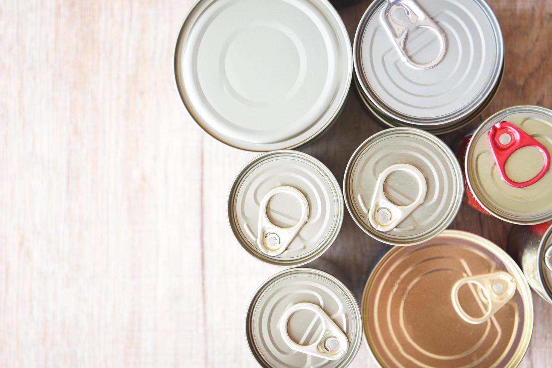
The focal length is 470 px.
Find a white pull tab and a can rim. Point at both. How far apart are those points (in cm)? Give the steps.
White pull tab: at (275, 233), depth ≈ 22.1 cm
Can rim: at (456, 195), depth ≈ 21.7 cm
Difference across the image ≈ 8.5 cm
Depth difference = 22.1 − 21.7 = 0.4 cm
Straight-line distance = √(difference across the image² + depth difference²) = √(8.5² + 0.4²) = 8.5 cm
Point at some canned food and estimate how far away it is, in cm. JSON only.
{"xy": [403, 186], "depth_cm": 21.9}
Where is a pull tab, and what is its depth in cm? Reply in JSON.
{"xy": [326, 340], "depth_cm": 22.5}
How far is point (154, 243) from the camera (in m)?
0.281
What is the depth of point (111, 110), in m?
0.286
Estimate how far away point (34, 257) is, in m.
0.294
